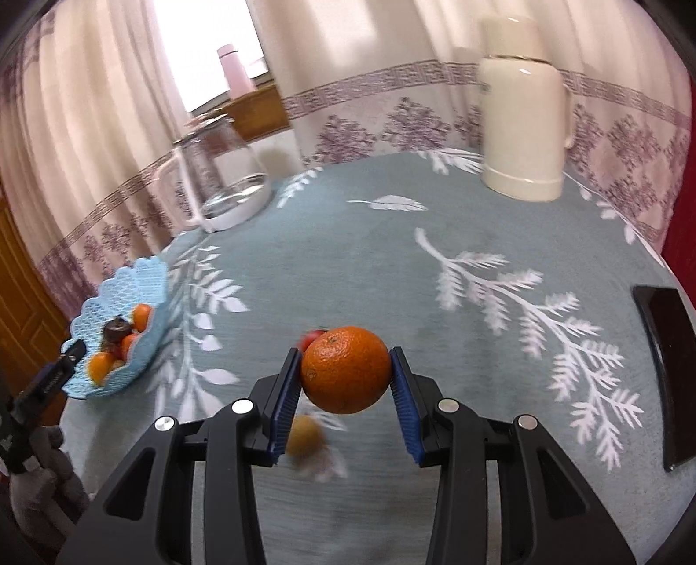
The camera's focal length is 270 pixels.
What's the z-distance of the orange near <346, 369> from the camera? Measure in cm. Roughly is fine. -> Estimated at 10 centimetres.
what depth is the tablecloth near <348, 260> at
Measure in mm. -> It's about 271 millimetres away.
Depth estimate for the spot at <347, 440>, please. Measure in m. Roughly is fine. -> Roughly 0.14 metres from the viewpoint.
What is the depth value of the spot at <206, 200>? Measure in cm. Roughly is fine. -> The spot at <206, 200> sits about 43 centimetres away.
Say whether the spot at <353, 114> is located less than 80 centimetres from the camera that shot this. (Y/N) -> Y
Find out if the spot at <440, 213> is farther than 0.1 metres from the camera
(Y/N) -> Y
